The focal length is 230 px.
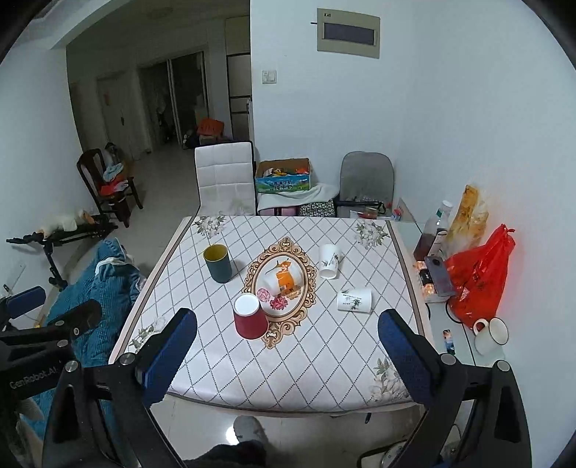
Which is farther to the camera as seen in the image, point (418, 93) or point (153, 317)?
point (418, 93)

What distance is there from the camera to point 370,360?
472mm

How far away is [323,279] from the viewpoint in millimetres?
681

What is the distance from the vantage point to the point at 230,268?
660 millimetres

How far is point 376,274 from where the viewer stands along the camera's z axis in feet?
2.27

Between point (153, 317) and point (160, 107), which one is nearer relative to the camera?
point (153, 317)

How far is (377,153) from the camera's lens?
142.7 cm

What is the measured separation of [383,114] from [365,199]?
61.0 centimetres

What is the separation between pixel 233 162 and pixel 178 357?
1476 millimetres

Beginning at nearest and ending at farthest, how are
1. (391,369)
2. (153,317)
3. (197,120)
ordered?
(391,369) < (153,317) < (197,120)

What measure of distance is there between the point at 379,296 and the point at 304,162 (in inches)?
43.99

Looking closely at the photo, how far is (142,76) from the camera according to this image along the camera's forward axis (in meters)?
3.09

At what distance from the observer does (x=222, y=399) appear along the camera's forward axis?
0.40 meters

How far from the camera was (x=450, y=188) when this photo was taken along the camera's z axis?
77.7 centimetres

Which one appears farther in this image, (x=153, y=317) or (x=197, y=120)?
(x=197, y=120)

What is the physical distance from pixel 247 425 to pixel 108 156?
3980 millimetres

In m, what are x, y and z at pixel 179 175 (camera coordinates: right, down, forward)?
(-1.638, -0.905, 3.086)

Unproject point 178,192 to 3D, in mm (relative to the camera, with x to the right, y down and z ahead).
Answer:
(-1397, -545, 2652)

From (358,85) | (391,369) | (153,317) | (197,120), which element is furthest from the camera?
(197,120)

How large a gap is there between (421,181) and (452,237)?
0.47 metres

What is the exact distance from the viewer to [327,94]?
1218 mm

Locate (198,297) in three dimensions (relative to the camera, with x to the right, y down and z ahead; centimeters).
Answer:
(-26.7, 18.6, 62.4)

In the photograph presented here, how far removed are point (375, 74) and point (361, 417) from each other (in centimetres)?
194.7
